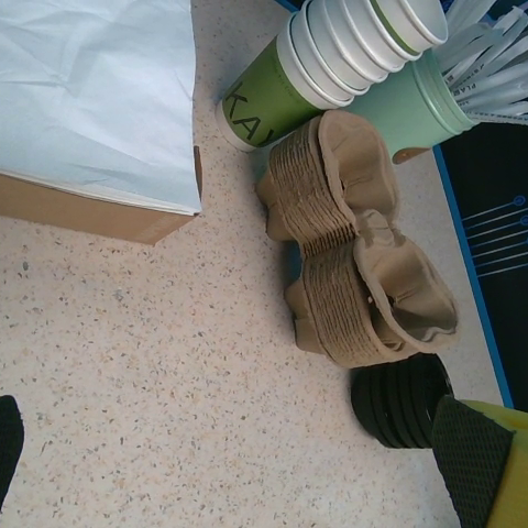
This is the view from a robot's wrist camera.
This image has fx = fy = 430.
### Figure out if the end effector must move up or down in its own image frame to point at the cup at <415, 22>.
Up.

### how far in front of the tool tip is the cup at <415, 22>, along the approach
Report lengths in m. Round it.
0.26m.

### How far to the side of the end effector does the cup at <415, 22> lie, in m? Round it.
0.12m to the right.

